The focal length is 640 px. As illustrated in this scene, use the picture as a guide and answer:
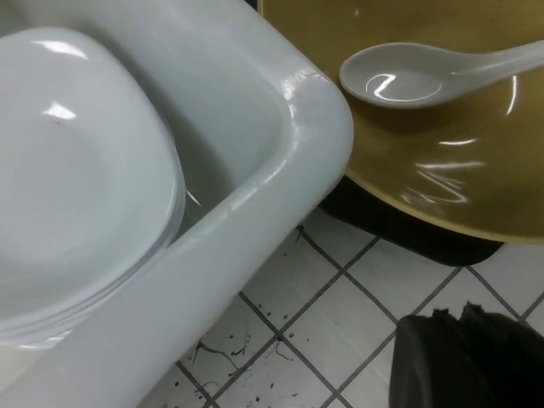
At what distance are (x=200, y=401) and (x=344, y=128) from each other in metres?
0.170

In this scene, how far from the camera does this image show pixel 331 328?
33.1 centimetres

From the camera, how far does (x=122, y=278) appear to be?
250 millimetres

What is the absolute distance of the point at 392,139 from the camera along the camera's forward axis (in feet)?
1.177

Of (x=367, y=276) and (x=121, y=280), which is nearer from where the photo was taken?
(x=121, y=280)

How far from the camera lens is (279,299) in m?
0.334

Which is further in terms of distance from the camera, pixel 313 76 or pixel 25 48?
pixel 25 48

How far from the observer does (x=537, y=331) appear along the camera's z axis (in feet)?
1.107

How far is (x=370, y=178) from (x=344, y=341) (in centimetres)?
8.4

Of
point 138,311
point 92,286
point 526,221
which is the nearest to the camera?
point 138,311

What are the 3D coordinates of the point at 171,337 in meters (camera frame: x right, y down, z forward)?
(-0.029, 0.039, 0.186)

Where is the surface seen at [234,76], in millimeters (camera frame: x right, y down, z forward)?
(-13, -44, 221)

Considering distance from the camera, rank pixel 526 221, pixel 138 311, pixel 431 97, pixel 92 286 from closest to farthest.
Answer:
pixel 138 311, pixel 92 286, pixel 526 221, pixel 431 97

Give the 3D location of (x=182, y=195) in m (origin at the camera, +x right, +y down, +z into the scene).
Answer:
(-0.037, -0.004, 0.264)

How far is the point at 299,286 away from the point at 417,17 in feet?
0.559

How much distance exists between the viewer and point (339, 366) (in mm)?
325

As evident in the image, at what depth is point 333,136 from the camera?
0.681 feet

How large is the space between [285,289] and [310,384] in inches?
1.89

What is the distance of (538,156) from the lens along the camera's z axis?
342 millimetres

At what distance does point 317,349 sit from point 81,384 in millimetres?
168

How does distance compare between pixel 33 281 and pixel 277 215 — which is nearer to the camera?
pixel 277 215

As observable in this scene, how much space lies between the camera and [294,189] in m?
0.201

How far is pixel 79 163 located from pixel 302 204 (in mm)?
123
